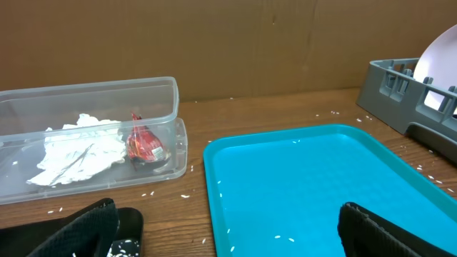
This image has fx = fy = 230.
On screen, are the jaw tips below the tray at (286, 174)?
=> Yes.
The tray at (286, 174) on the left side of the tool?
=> No.
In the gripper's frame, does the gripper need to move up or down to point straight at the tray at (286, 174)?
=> Down.
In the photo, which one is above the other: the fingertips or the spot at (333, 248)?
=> The fingertips.
